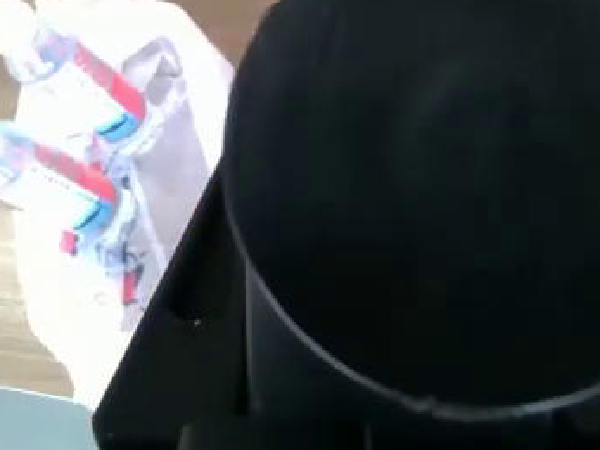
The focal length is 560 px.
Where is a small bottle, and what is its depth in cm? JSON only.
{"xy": [18, 170], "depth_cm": 39.0}
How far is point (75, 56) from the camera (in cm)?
43.2
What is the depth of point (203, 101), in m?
0.504
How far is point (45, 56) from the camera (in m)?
0.422
